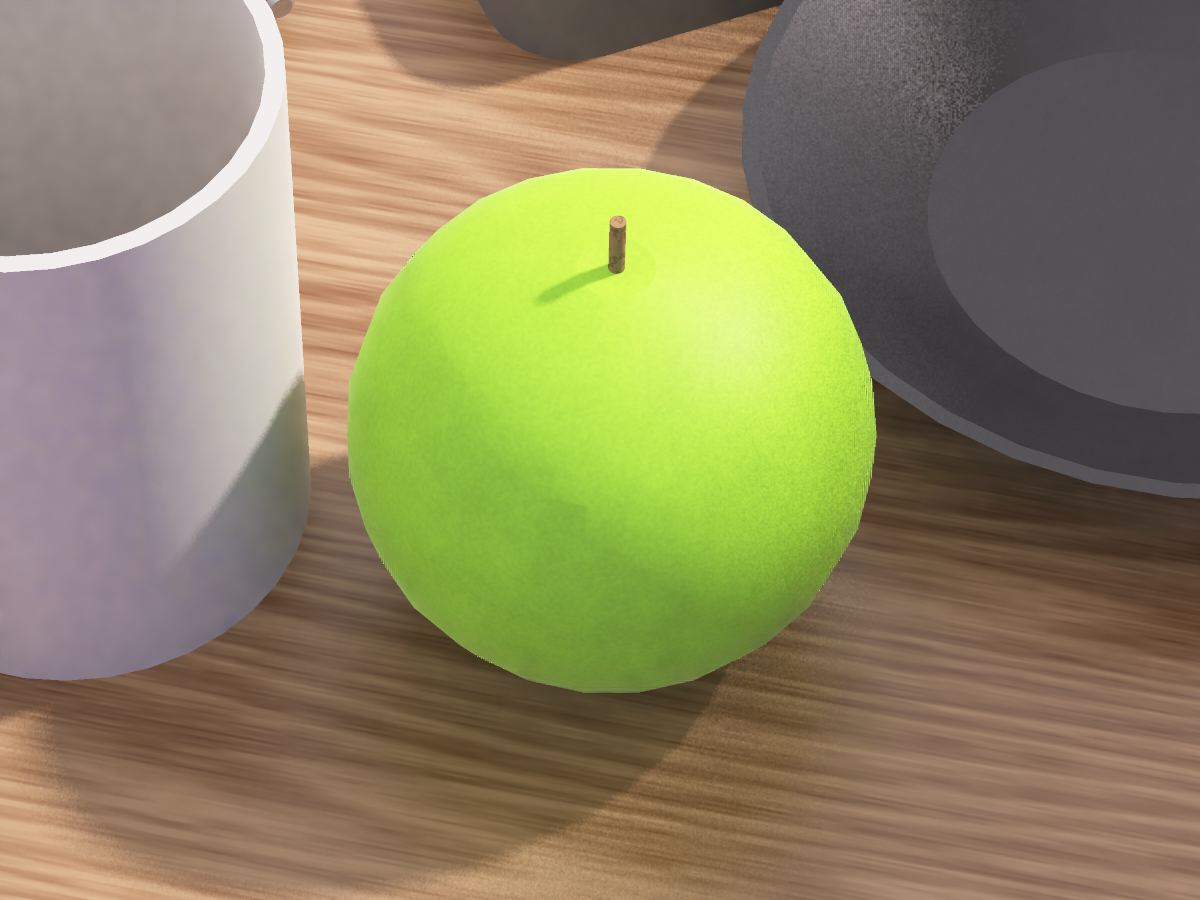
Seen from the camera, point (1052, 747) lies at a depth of 62.1 centimeters.
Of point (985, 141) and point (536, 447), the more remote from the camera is point (985, 141).
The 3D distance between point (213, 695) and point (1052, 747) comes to 13.4 centimeters.
